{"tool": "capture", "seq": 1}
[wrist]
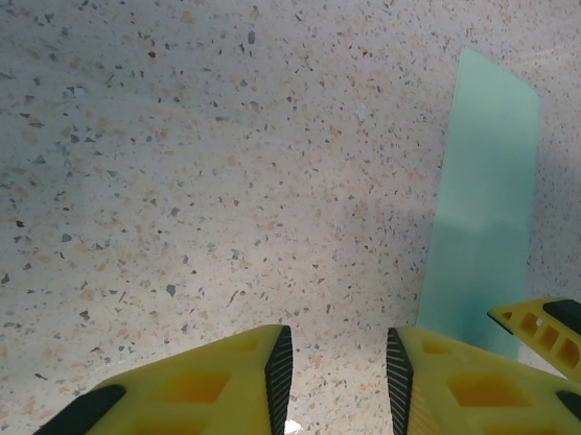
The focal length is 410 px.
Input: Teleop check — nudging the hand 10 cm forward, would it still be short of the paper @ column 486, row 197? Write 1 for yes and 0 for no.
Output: 1
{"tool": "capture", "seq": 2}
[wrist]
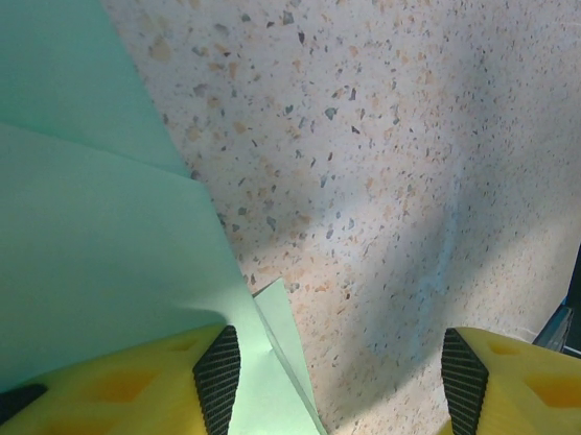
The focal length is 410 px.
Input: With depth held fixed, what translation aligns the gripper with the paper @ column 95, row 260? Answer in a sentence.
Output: Aligning the claw with the paper @ column 95, row 260 in the end effector's frame takes 4.3 cm left and 3.0 cm up.
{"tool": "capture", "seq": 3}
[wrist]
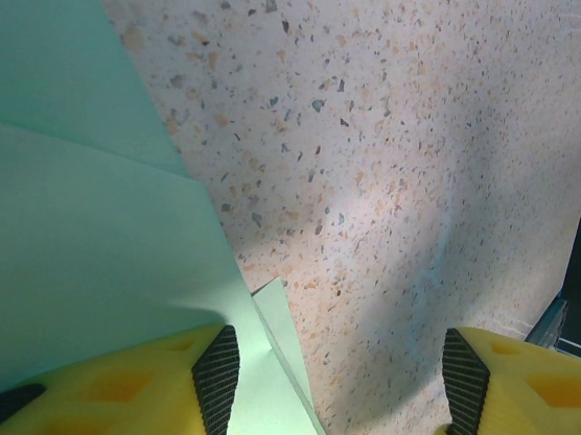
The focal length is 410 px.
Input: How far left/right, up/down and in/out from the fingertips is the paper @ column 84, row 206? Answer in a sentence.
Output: For the jaws to reach the paper @ column 84, row 206, they need to travel 4.3 cm left, 4.0 cm up and 0.9 cm back.
